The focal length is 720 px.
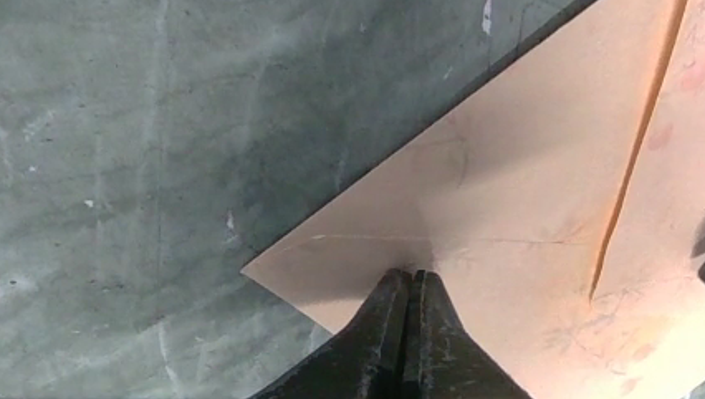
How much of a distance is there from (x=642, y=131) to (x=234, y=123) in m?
0.085

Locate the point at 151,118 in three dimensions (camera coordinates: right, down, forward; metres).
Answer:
(-0.030, -0.012, 0.113)

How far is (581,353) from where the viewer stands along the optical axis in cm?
19.3

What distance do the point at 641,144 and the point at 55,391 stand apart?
0.127 meters

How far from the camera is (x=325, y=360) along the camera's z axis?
9.6 centimetres

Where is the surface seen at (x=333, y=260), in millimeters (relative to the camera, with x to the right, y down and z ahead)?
(-3, 12, 142)

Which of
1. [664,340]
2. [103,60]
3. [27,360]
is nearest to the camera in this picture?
[103,60]

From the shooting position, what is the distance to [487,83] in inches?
5.03

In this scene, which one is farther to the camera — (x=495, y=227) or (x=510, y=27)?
(x=495, y=227)

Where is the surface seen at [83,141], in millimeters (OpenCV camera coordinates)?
(-40, -9, 113)

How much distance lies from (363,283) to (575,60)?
0.062 m

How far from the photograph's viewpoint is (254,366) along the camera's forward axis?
6.12 inches

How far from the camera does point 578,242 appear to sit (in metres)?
0.162

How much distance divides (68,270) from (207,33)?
4.8 centimetres

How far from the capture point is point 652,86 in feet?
0.456

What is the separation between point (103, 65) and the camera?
0.349 feet

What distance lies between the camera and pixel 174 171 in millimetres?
120

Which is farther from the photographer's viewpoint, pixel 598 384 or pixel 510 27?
pixel 598 384

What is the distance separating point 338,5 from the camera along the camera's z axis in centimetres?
11.1

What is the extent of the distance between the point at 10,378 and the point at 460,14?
0.103 meters

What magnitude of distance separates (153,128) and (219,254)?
0.029 meters

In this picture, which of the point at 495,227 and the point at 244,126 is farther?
the point at 495,227

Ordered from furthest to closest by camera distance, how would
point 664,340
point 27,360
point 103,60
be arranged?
point 664,340 → point 27,360 → point 103,60
